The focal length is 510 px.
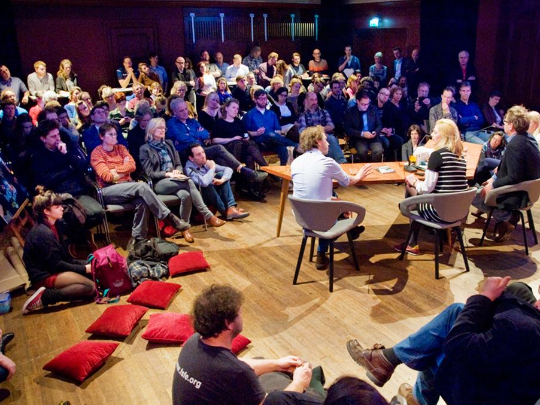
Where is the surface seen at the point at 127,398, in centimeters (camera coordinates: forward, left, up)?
(309, 87, -120)

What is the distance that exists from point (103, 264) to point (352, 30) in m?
10.6

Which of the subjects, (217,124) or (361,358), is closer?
(361,358)

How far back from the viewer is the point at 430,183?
4.21 m

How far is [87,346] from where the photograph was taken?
3417 mm

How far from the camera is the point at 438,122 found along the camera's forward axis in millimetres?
4206

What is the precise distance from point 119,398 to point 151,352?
1.55ft

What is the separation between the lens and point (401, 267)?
4.63m

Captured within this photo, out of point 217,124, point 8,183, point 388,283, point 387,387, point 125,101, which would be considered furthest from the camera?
point 125,101

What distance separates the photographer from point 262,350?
3493mm

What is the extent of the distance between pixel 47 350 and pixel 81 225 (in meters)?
1.56

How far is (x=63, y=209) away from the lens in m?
4.78

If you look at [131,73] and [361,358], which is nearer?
[361,358]

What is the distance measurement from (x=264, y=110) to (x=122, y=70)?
5.39 meters

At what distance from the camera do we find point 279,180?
7.38 m

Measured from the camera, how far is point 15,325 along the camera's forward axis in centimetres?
392

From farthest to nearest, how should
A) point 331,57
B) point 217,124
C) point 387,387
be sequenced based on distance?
point 331,57 → point 217,124 → point 387,387

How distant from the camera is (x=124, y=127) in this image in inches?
292

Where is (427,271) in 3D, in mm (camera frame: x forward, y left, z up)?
(4538, -1403, -615)

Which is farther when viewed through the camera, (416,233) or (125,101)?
(125,101)

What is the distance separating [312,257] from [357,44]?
948cm

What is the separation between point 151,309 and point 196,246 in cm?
124

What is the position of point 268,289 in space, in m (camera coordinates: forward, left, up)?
(4.30, 0.01, -0.74)
